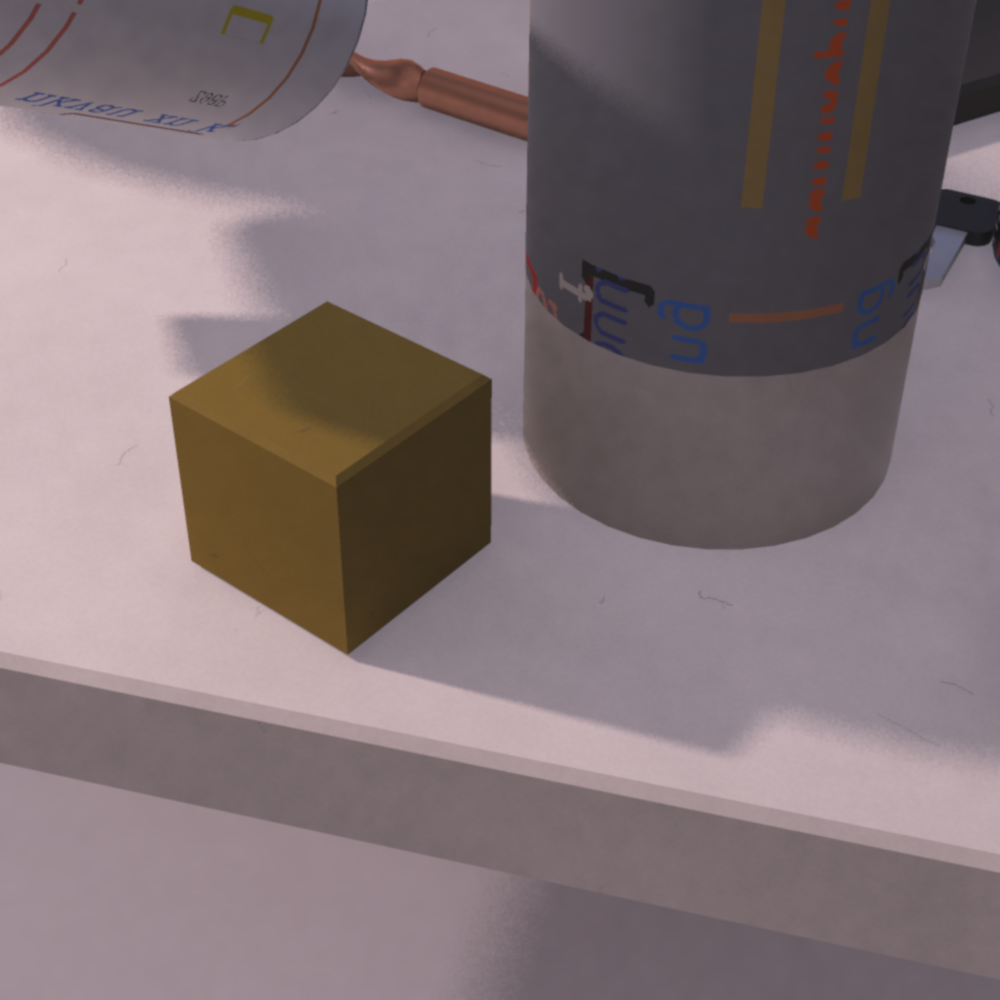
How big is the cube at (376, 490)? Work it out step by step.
Real span ≈ 6.2 cm
Edge pixels: (193, 381), (477, 551)
Apparent span = √((477 − 193)² + (551 − 381)²) = 331 px
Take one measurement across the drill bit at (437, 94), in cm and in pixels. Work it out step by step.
Real span ≈ 1.1 cm
Edge pixels: (433, 110), (445, 71)
Apparent span = √((445 − 433)² + (110 − 71)²) = 41 px
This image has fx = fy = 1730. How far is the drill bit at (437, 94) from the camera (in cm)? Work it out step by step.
Distance = focal length × real span ÷ apparent span = 1730 × 1.1 ÷ 41 = 46.4 cm
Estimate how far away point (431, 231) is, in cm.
42.3
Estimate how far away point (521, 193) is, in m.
0.438
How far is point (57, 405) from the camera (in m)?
0.366
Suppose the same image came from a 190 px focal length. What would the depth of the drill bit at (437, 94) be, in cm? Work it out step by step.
Distance = focal length × real span ÷ apparent span = 190 × 1.1 ÷ 41 = 5.1 cm
